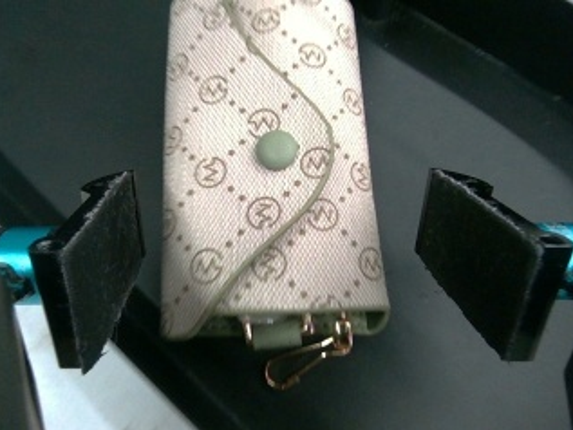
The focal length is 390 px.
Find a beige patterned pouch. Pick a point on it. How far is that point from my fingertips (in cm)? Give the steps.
Where the fingertips would meet: pixel (279, 239), depth ≈ 11.2 cm
Beige patterned pouch: pixel (272, 261), depth ≈ 9.4 cm
Ahead = object depth - fingertip depth = 9.4 - 11.2 = -1.8 cm
Right of the fingertips ≈ -0.3 cm
Down from the fingertips ≈ 0.4 cm
Distance = √(ahead² + right² + down²) = √((-1.8)² + (-0.3)² + 0.4²) = 1.9 cm
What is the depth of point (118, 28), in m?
0.153
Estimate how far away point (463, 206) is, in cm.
8.3
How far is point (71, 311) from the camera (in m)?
0.068
